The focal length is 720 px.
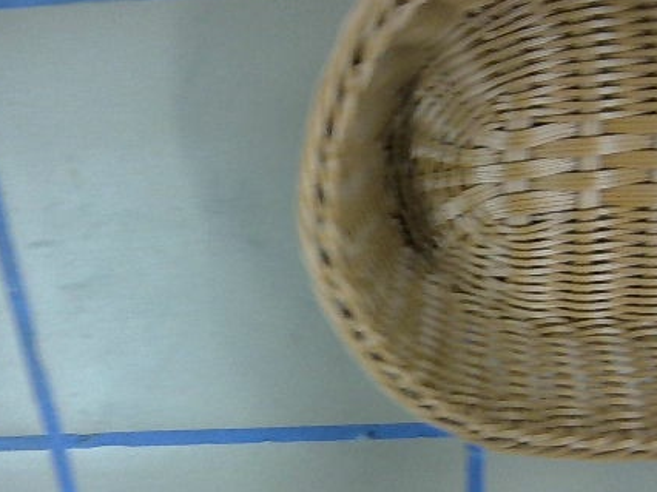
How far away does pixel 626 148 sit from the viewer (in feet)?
1.074

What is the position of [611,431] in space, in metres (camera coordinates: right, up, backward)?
(0.126, -0.083, -0.319)

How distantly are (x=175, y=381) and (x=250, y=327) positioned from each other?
5.4 cm

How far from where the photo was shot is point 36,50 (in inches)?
13.10

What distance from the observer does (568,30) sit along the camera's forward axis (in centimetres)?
31.1

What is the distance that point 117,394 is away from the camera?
0.394 metres

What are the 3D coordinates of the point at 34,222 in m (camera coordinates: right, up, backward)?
(-0.148, 0.012, -0.361)

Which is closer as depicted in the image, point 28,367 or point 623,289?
point 623,289

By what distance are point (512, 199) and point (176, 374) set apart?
0.651ft

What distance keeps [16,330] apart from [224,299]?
0.115 metres

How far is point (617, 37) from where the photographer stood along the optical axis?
1.023ft

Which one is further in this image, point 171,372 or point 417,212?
point 171,372

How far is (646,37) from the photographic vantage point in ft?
1.024

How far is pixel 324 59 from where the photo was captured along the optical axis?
328 millimetres

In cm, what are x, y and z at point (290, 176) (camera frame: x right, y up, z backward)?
(-1.8, 3.4, -34.7)

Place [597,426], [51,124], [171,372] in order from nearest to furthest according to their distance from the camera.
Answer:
[597,426] < [51,124] < [171,372]

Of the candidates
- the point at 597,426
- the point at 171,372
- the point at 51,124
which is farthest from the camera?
the point at 171,372

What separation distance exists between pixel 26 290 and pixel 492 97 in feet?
0.831

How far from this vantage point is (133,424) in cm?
40.0

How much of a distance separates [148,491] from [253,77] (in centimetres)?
24.6

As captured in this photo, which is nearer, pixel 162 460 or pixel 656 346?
pixel 656 346

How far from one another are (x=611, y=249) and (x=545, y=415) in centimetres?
8.6

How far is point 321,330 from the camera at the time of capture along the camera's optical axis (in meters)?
0.375
